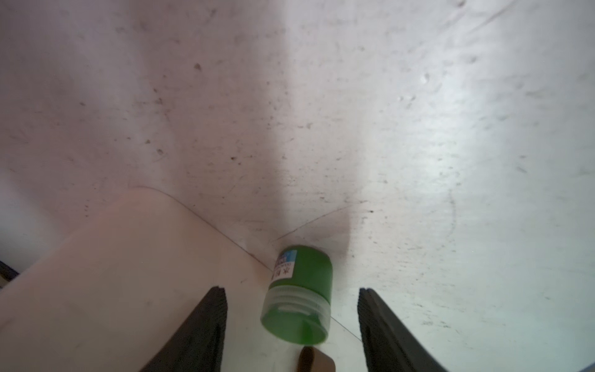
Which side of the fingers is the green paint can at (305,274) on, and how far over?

right 0.3 centimetres

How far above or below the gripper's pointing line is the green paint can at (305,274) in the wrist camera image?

up 0.6 centimetres

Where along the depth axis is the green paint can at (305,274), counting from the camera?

10.0 centimetres

